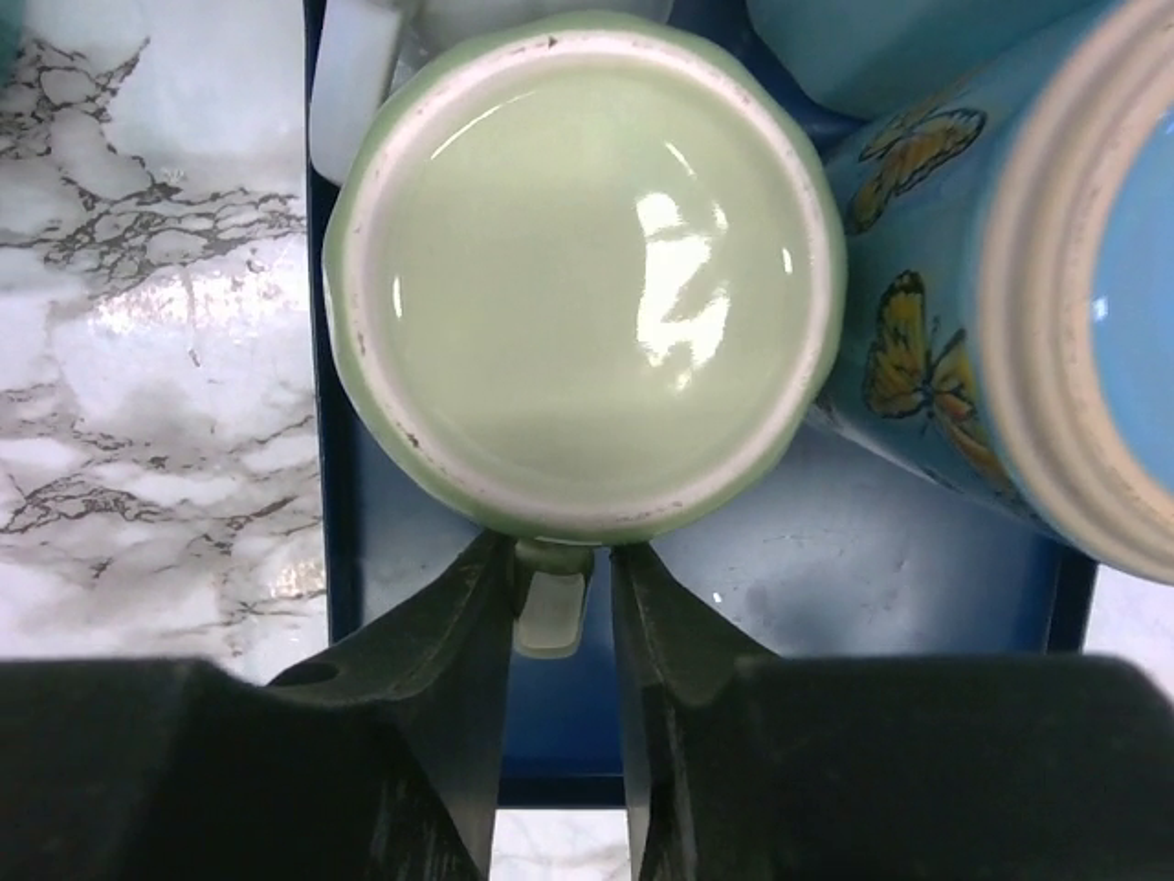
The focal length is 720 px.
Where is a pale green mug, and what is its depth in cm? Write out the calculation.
Position in the image: (587, 276)
Edge pixels: (325, 278), (844, 278)
Apparent span = 844 - 325 = 519 px
Real span ~ 7.4 cm
Depth = focal length * real span / apparent span = 720 * 7.4 / 519 = 10.3 cm
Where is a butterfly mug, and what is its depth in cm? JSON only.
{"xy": [954, 333], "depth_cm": 9.3}
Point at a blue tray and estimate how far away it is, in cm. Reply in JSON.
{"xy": [863, 551], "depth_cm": 21.0}
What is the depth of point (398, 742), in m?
0.06
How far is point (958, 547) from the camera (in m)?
0.21
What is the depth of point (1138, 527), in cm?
9.1
